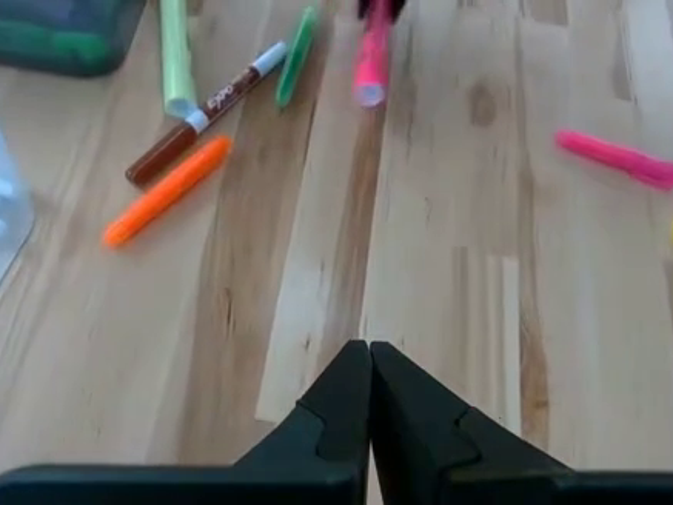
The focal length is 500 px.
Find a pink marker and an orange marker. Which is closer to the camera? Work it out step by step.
Pink marker: at (656, 171), depth ≈ 32.4 cm
Orange marker: at (208, 156), depth ≈ 28.0 cm
Depths: 28.0 < 32.4
Answer: orange marker
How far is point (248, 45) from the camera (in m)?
0.327
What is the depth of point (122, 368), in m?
0.235
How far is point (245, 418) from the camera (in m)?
0.234
